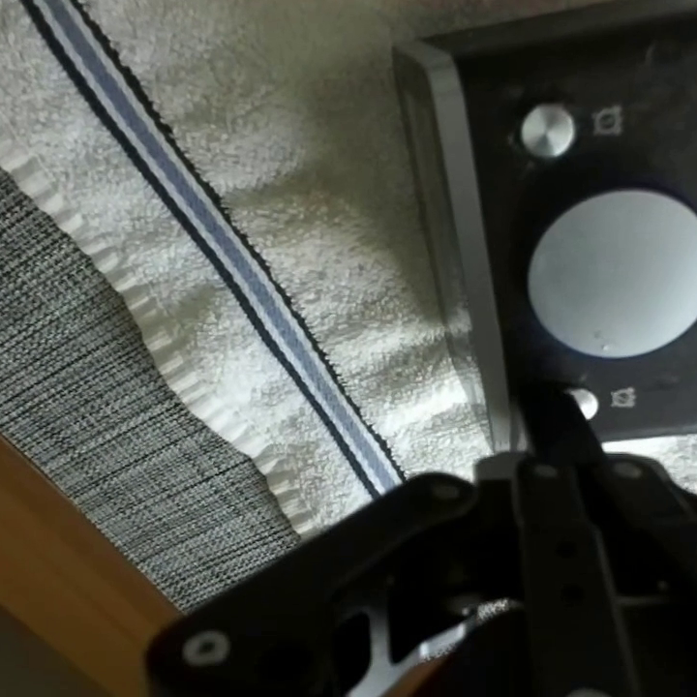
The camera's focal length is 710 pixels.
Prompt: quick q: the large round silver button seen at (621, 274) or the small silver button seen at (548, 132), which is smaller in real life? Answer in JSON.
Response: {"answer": "small silver button"}

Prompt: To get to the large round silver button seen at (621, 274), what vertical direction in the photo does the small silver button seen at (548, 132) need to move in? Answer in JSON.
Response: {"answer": "down"}

